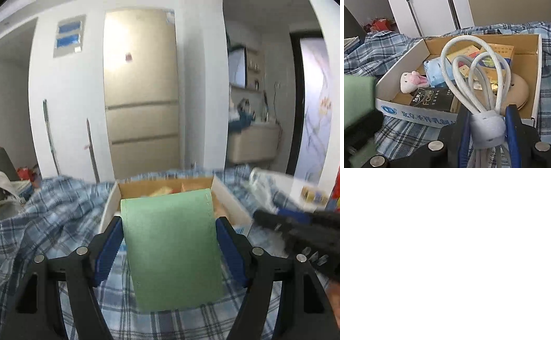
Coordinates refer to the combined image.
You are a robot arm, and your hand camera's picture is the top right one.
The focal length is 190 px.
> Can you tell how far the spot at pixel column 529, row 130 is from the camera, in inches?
3.6 in
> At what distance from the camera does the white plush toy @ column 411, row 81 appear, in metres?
0.318 m
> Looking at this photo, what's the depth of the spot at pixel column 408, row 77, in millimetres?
324 mm
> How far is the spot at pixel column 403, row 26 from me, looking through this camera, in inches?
75.8 in
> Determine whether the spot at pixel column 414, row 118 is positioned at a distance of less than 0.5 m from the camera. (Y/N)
Y
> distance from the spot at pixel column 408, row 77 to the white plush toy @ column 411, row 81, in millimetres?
12 mm
